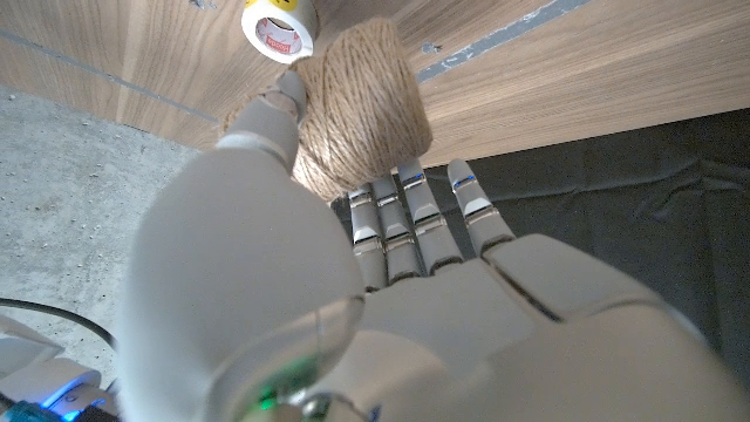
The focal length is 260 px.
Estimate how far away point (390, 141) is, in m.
0.121
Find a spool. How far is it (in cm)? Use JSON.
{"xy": [283, 16], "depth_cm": 22.9}
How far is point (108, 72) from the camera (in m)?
0.395
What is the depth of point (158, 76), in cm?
38.9
